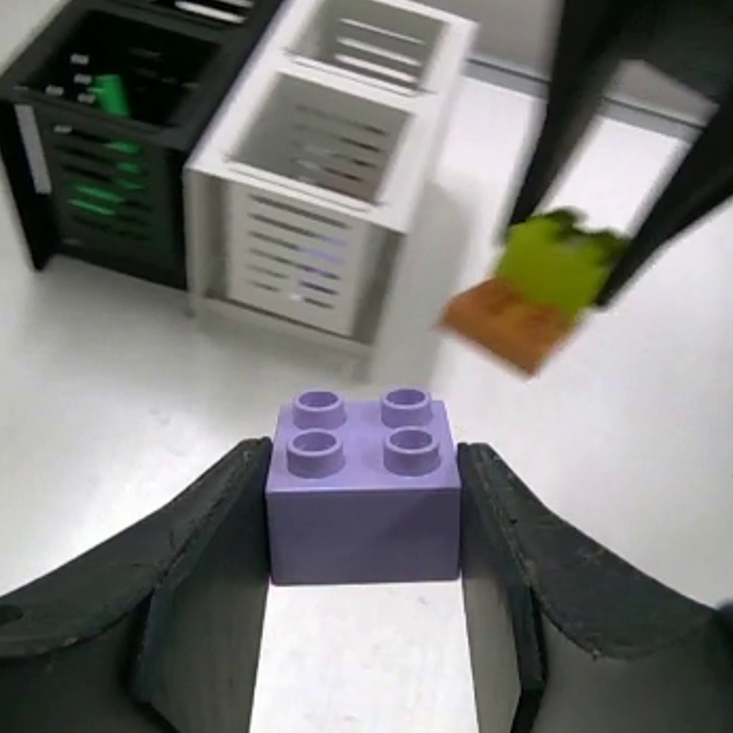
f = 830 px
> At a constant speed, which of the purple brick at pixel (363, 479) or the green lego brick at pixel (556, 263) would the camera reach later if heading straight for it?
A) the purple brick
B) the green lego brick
B
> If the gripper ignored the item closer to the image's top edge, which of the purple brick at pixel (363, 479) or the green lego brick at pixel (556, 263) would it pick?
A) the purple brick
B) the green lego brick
A
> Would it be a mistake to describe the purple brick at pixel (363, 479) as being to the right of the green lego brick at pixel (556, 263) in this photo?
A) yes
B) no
A
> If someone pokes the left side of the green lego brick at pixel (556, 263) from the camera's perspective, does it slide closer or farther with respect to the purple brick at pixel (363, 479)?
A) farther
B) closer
A
